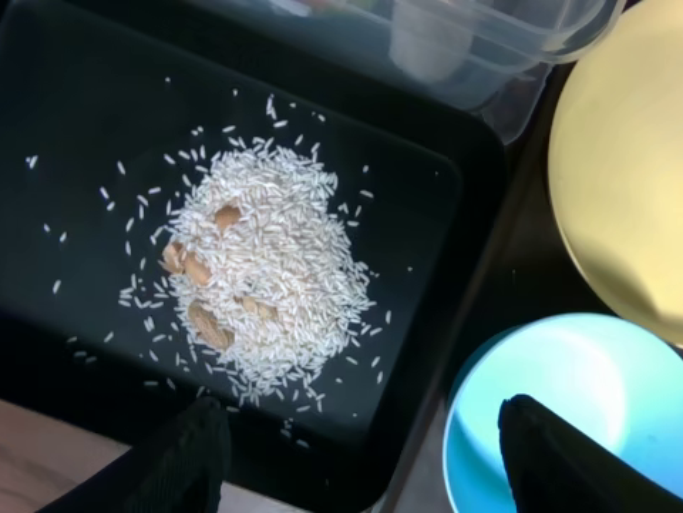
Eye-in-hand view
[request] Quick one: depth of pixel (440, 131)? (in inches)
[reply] 9 in
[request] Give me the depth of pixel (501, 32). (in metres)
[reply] 0.14 m
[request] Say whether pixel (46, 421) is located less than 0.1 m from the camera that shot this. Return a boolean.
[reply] false
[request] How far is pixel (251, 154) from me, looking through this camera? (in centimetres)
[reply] 23 cm
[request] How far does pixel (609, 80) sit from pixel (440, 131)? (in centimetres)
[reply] 10 cm
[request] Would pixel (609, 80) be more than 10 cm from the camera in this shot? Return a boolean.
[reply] true
